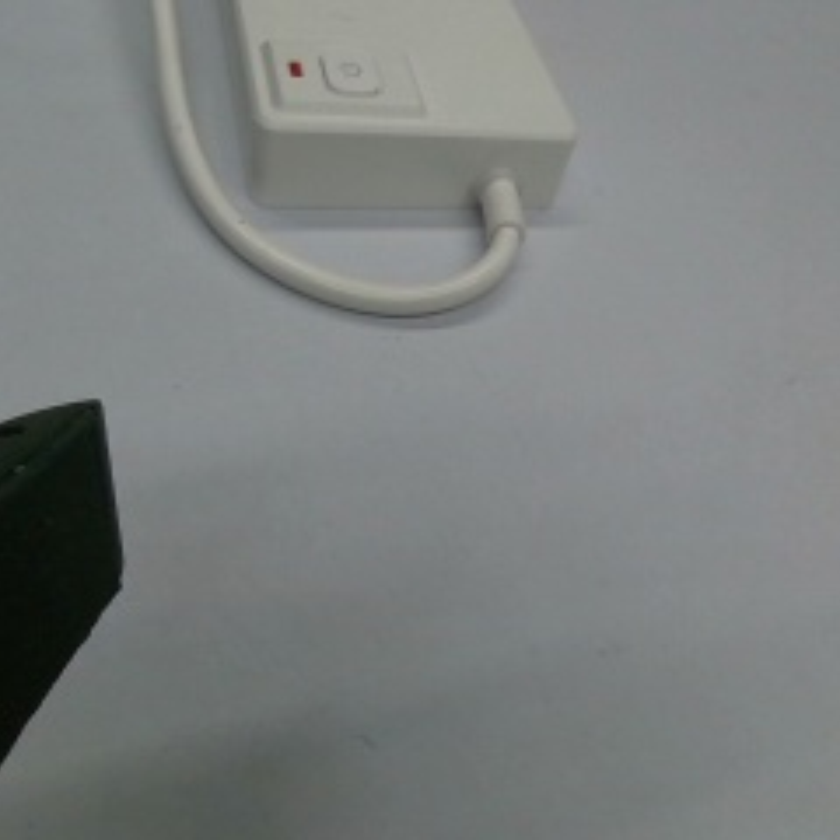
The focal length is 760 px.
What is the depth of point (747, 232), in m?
0.234
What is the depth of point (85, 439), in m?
0.083
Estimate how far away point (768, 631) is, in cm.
15.9
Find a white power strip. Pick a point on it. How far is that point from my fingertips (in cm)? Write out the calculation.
Where the fingertips would meet: at (502, 433), depth ≈ 11.2 cm
White power strip: at (404, 103), depth ≈ 19.1 cm
Forward = object depth - fingertip depth = 19.1 - 11.2 = 7.9 cm
Right of the fingertips ≈ -1.7 cm
Down from the fingertips ≈ -8.2 cm
Total distance = √(forward² + right² + down²) = √(7.9² + (-1.7)² + (-8.2)²) = 11.5 cm
